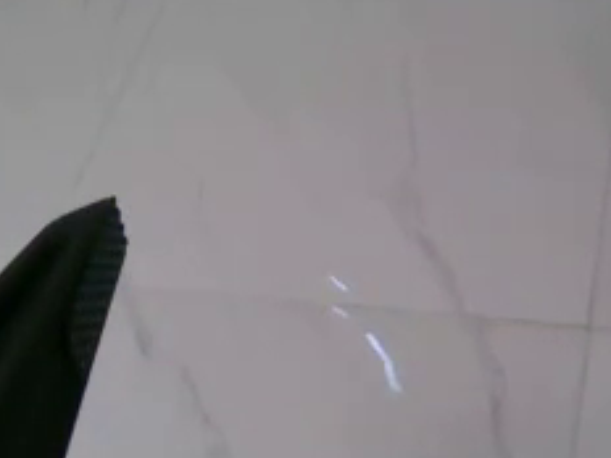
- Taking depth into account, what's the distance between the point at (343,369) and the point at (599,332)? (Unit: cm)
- Straight line: 30.0 centimeters.
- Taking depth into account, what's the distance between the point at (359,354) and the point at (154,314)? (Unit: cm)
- Straight line: 29.6 centimeters.
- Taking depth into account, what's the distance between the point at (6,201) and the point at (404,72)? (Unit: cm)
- Straight line: 63.6 centimeters.
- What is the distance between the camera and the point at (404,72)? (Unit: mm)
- Its depth is about 1229 millimeters.
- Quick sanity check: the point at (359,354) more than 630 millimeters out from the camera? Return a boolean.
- True
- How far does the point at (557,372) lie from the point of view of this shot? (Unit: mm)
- It's 928 millimeters away.
